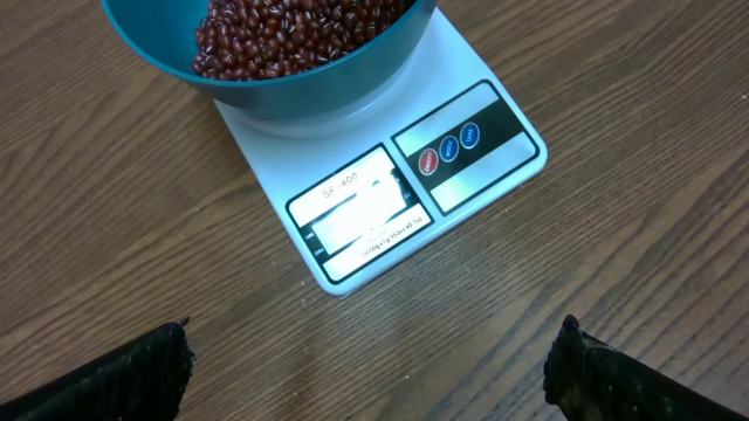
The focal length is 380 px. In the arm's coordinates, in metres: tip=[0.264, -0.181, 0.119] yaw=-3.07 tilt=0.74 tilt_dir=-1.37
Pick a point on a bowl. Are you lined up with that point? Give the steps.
Bowl: at (321, 96)
Spot straight below the gripper: (399, 332)
Error right in the image ≈ -0.030 m
Error up in the image ≈ 0.102 m
Image right, in the arm's axes = (cos(yaw), sin(yaw)) = (cos(-3.07), sin(-3.07)) = (-0.997, -0.072)
Image up, in the arm's axes = (-sin(yaw), cos(yaw)) = (0.072, -0.997)
Move = error right * image right + error up * image up = -0.030 * (-0.997, -0.072) + 0.102 * (0.072, -0.997) = (0.037, -0.100) m
Target = tip + move = (0.264, -0.181) + (0.037, -0.100) = (0.301, -0.281) m
Length of the move = sqrt(0.037^2 + (-0.100)^2) = 0.107 m
Lined up (within 0.02 m)? 0.107 >= 0.02, so no
